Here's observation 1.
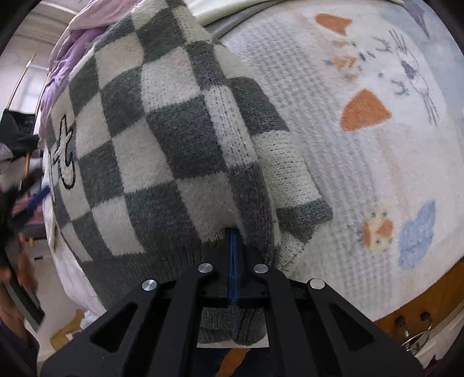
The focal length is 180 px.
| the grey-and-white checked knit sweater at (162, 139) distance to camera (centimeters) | 11.5 |
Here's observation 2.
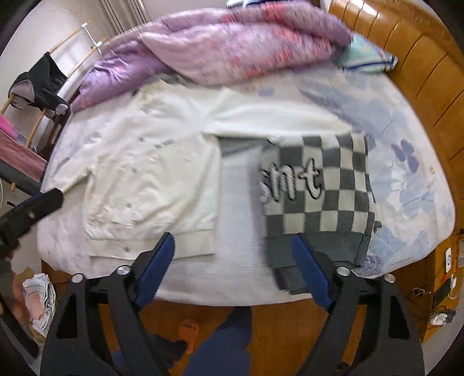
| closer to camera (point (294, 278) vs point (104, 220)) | point (294, 278) |
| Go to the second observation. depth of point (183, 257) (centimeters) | 40.0 |
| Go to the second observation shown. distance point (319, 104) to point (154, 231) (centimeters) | 65.6 |
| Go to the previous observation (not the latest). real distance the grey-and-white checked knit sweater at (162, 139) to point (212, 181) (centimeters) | 4.7 |
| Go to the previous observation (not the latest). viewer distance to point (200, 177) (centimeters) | 11.3 |
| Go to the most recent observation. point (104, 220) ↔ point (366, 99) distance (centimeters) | 107.0 |
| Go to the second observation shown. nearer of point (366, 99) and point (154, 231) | point (154, 231) |
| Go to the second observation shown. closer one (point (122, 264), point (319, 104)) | point (122, 264) |
